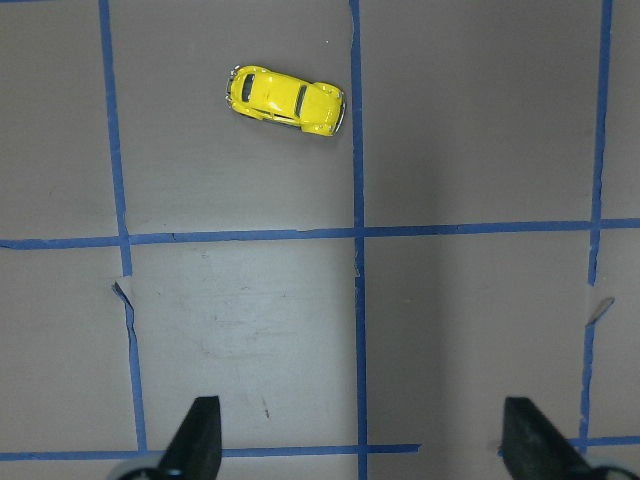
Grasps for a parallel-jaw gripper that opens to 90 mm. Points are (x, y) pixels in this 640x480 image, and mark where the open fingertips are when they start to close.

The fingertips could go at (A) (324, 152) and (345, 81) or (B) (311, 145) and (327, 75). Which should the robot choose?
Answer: B

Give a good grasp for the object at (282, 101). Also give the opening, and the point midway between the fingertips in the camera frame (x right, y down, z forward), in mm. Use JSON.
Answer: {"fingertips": [[280, 134], [294, 69]], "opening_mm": 62, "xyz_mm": [-34, -135, 447]}

